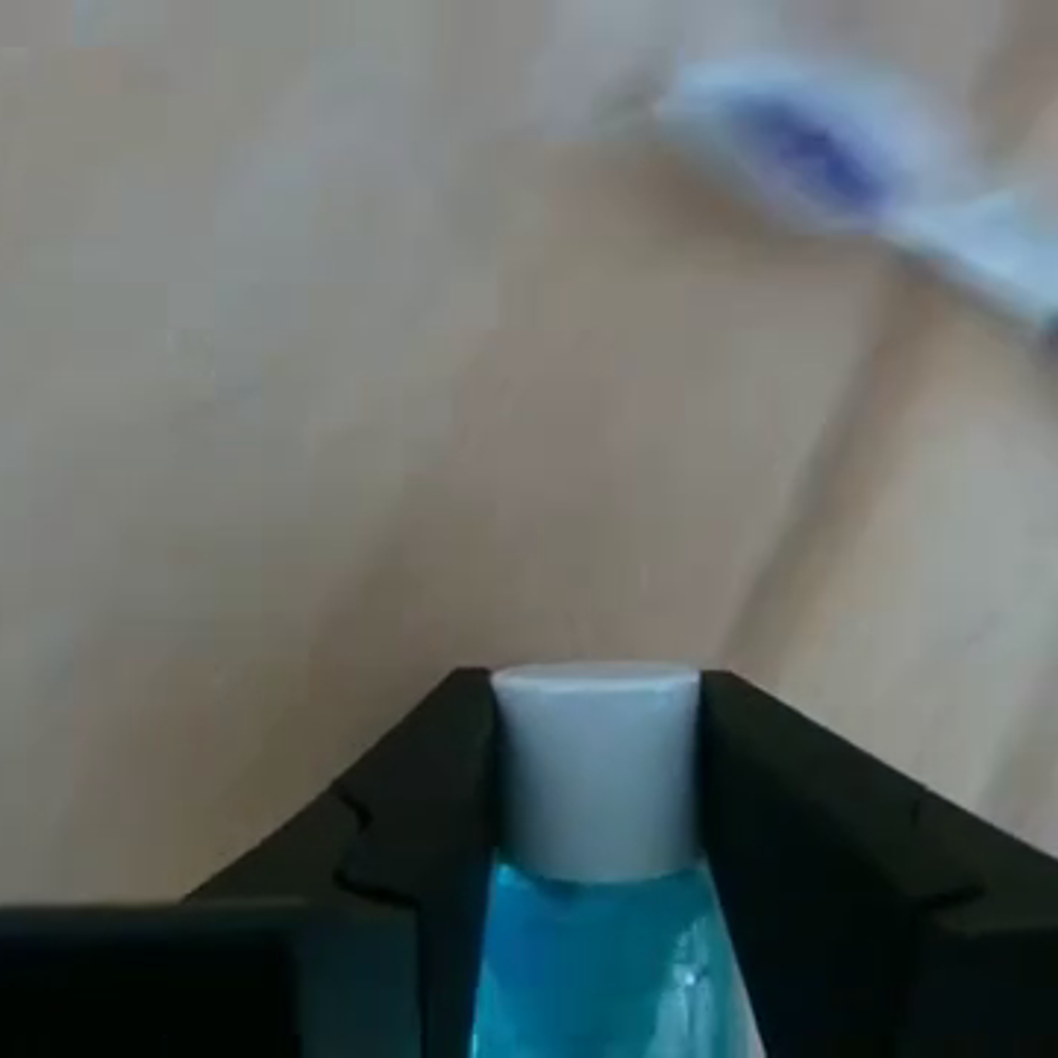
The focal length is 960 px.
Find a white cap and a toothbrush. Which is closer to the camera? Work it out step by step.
White cap: at (598, 718), depth: about 9.3 cm
Toothbrush: at (812, 136), depth: about 12.0 cm
Compare the depths: 9.3 < 12.0
Closer to the camera: white cap
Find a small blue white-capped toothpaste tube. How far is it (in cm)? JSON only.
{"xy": [609, 968], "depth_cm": 9.4}
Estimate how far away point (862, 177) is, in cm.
12.2
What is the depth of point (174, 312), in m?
0.100
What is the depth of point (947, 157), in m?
0.126
